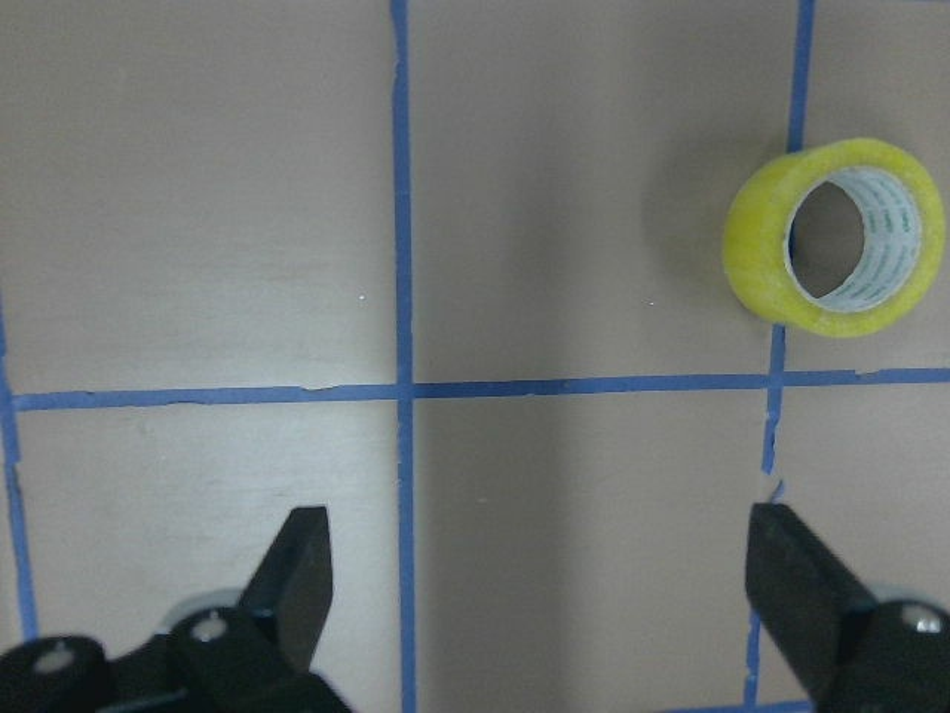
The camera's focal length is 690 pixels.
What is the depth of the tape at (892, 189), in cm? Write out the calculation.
Physical size ≈ 11.1 cm
Edge pixels: (812, 148), (857, 334)
Size in the image = √((857 - 812)² + (334 - 148)²) = 191 px
Depth = focal length · physical size / size in the image = 690 · 11.1 / 191 = 40.1 cm
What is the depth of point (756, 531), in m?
0.136
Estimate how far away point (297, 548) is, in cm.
12.1
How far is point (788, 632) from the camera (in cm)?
12.1
